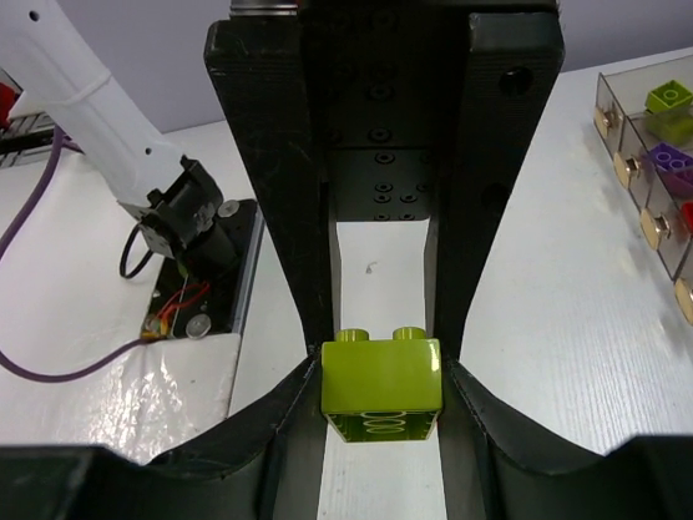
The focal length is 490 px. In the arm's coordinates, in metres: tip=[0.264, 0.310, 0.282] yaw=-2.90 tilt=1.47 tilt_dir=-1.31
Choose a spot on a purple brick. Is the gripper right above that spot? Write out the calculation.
Purple brick: pixel (683, 177)
Going straight down, the gripper lands at: (382, 366)
Gap right in the picture ≈ 0.234 m
Gap up in the picture ≈ 0.275 m
Picture right, in the arm's axes = (cos(yaw), sin(yaw)) = (cos(-2.90), sin(-2.90)) = (-0.971, -0.239)
Picture up, in the arm's axes = (-sin(yaw), cos(yaw)) = (0.239, -0.971)
Move = gap right * picture right + gap up * picture up = 0.234 * (-0.971, -0.239) + 0.275 * (0.239, -0.971) = (-0.161, -0.323) m
Goal = tip + move = (0.264, 0.310) + (-0.161, -0.323) = (0.103, -0.013) m
Distance to move = sqrt((-0.161)^2 + (-0.323)^2) = 0.361 m
Lined up (within 0.02 m)? 0.361 >= 0.02, so no
